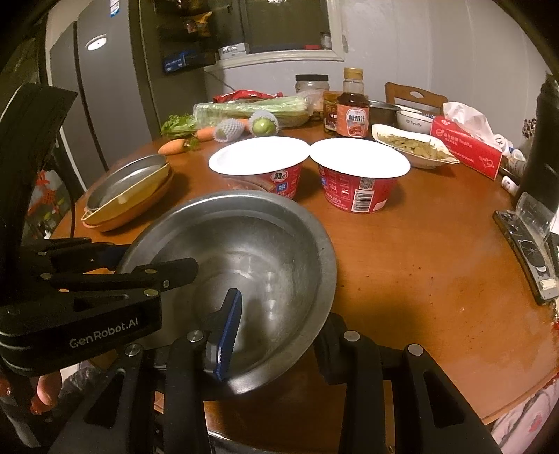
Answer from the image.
[request] How far away does point x=276, y=95 sit from the point where this was shot?
A: 69.4 in
B: 127.8 in
C: 37.7 in
D: 20.5 in
[reply] D
[request] Estimate the distance between the camera and point x=309, y=231.
A: 5.1 in
B: 14.4 in
C: 8.6 in
D: 24.3 in
[reply] A
[request] I'd like the distance from the camera to point x=289, y=206.
A: 33.3 in
B: 10.3 in
C: 5.7 in
D: 18.6 in
[reply] C
